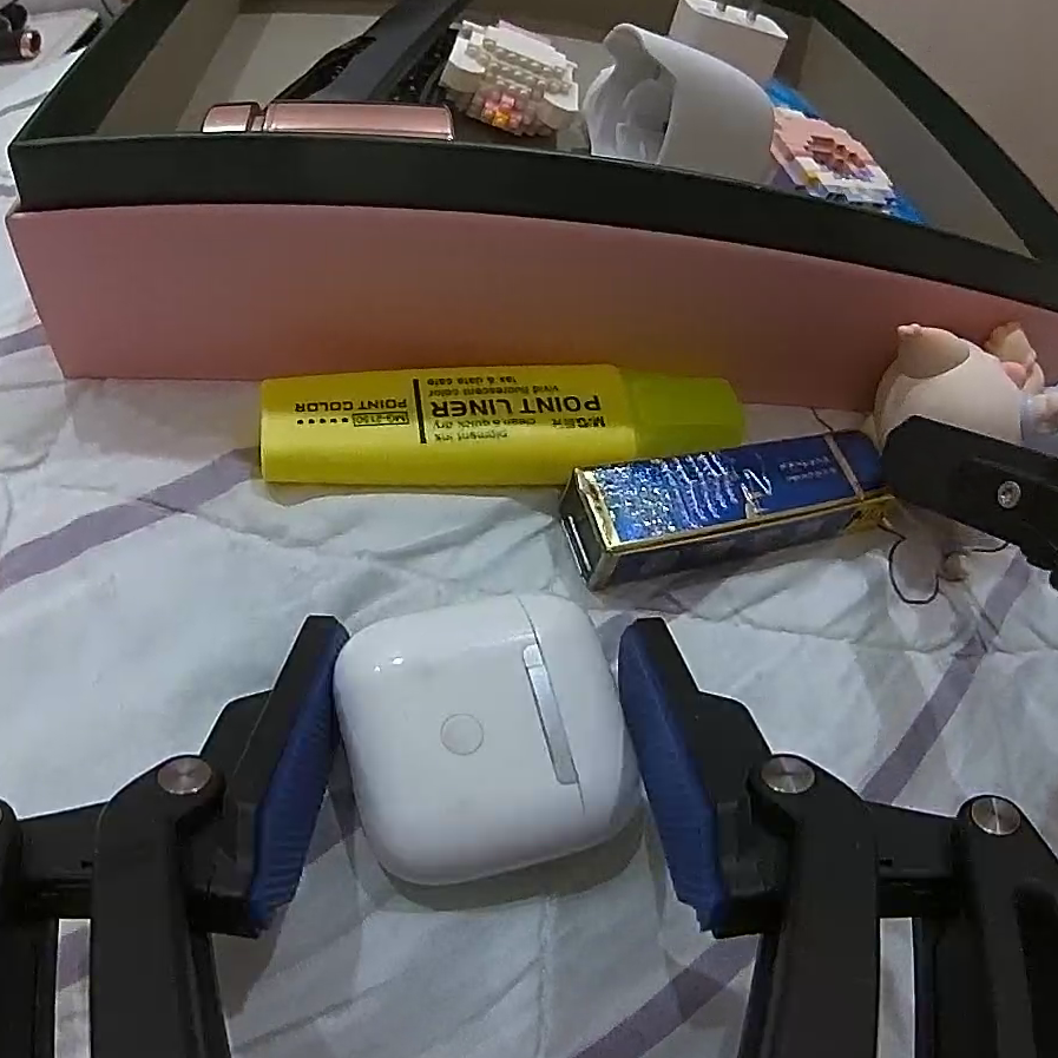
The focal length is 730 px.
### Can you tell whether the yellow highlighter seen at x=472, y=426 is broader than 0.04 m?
No.

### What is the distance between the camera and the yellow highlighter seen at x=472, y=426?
It's about 14.1 cm away.

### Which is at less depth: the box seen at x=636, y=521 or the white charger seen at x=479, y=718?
That's the white charger.

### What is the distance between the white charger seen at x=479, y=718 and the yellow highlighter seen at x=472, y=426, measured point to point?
About 6.0 cm, straight-line.

